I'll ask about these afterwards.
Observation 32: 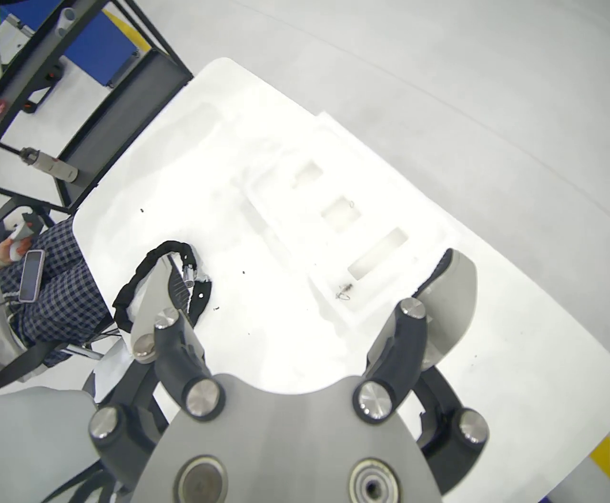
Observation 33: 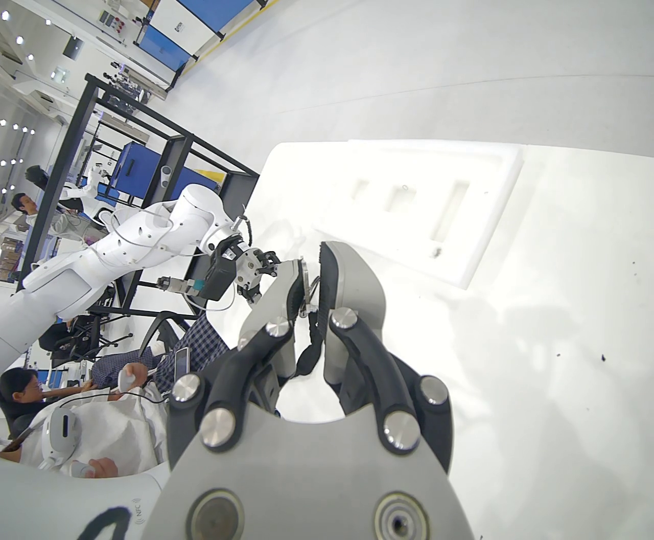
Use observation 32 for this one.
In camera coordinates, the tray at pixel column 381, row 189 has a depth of thirty-five centimetres.
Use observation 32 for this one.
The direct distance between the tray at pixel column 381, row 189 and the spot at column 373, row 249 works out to nine centimetres.
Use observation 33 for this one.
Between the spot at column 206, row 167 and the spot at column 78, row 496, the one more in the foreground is the spot at column 78, row 496.
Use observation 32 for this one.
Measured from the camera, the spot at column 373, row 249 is thirty-four centimetres away.
